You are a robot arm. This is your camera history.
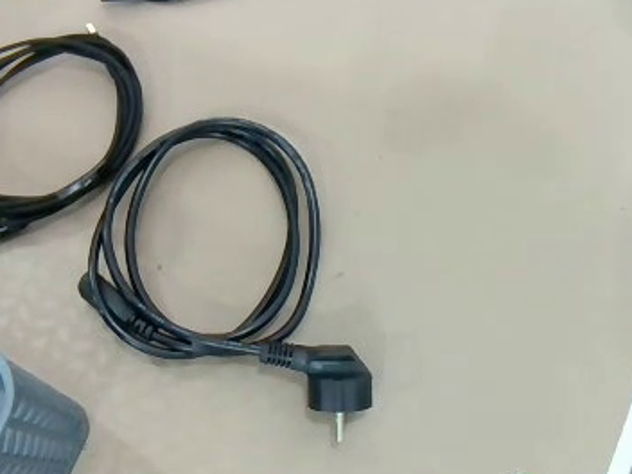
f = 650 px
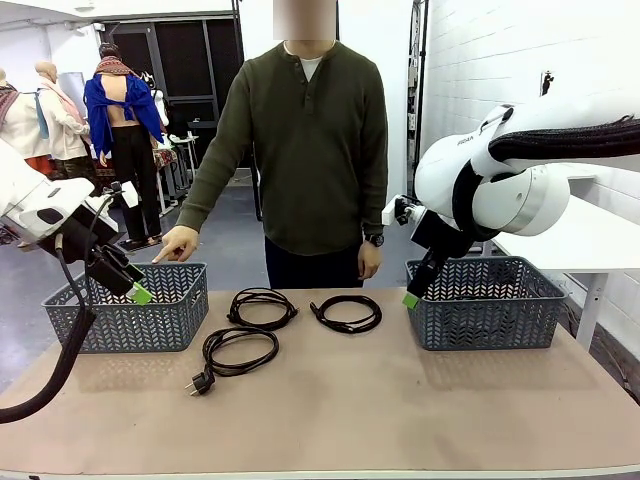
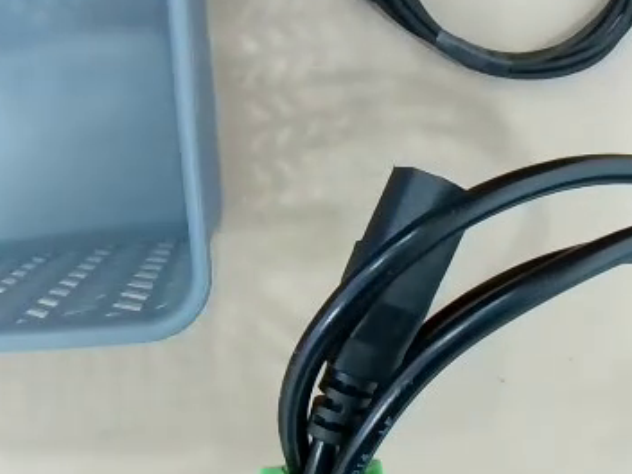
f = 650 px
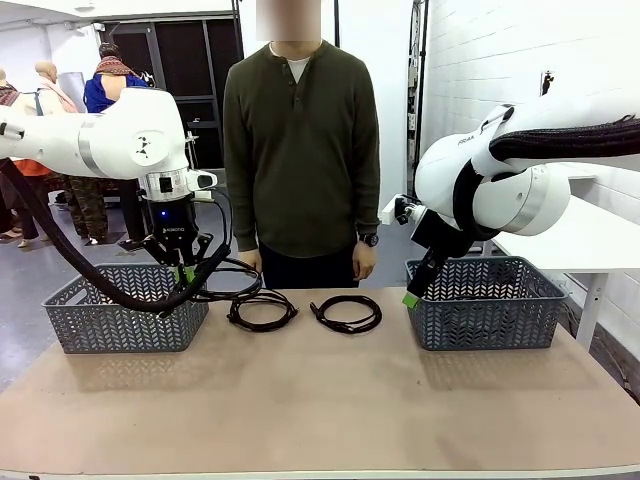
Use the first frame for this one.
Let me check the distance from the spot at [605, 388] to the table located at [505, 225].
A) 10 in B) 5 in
B) 5 in

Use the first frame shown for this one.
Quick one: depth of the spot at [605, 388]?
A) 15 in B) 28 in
A) 15 in

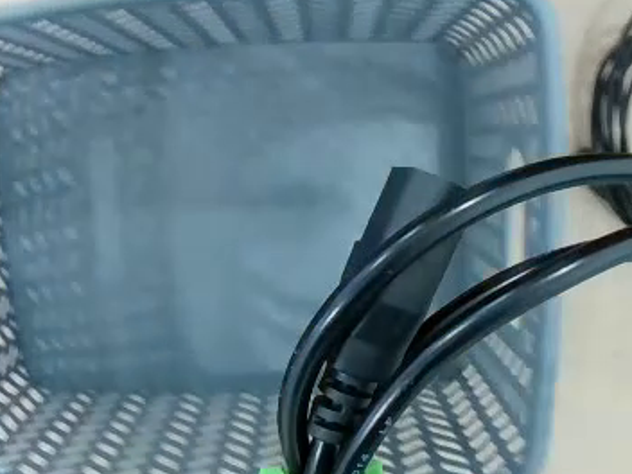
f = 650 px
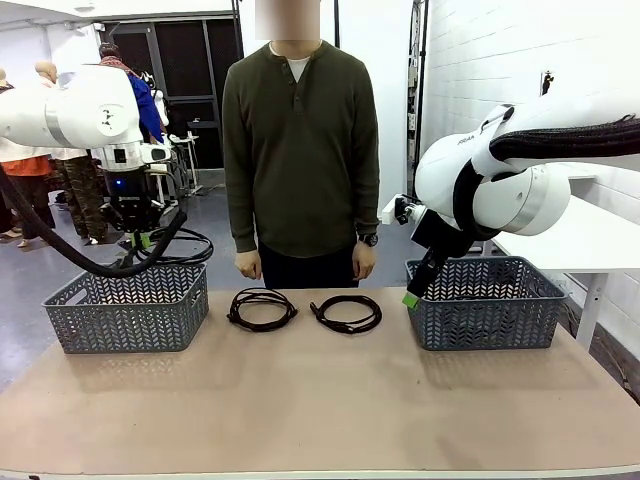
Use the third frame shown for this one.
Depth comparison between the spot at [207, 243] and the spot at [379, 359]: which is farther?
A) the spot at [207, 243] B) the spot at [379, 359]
A) the spot at [207, 243]

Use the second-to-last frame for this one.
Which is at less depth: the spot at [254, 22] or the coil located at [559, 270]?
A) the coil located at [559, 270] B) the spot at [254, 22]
A) the coil located at [559, 270]

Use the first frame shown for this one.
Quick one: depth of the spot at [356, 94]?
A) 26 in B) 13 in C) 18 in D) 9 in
C) 18 in

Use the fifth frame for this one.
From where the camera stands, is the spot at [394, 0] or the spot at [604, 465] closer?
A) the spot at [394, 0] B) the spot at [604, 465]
A) the spot at [394, 0]

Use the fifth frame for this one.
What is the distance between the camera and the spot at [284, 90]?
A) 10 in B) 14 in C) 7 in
B) 14 in

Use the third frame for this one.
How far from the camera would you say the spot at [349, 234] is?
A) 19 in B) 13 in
B) 13 in

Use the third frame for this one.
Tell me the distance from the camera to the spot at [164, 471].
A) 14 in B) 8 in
A) 14 in

